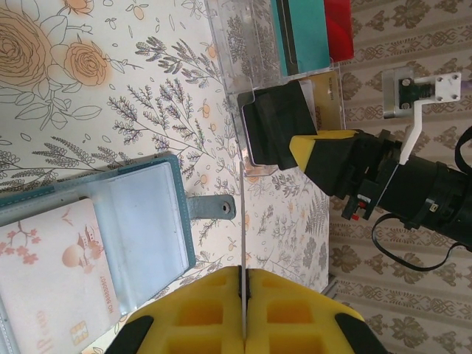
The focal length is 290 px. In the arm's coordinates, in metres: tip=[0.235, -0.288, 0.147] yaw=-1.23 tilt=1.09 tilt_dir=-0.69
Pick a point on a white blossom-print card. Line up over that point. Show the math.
White blossom-print card: at (51, 272)
Spot straight below the gripper: (58, 245)
Error right in the image ≈ -0.004 m
Error up in the image ≈ -0.014 m
Image right, in the arm's axes = (cos(yaw), sin(yaw)) = (cos(-1.23), sin(-1.23)) = (0.334, -0.942)
Image up, in the arm's axes = (-sin(yaw), cos(yaw)) = (0.942, 0.334)
Move = error right × image right + error up × image up = -0.004 × (0.334, -0.942) + (-0.014) × (0.942, 0.334) = (-0.015, -0.001) m
Target = tip + move = (0.235, -0.288) + (-0.015, -0.001) = (0.220, -0.289) m
Distance to move = √((-0.015)² + (-0.001)²) = 0.015 m
Lined up before the move (within 0.02 m)? 0.015 < 0.02, so yes
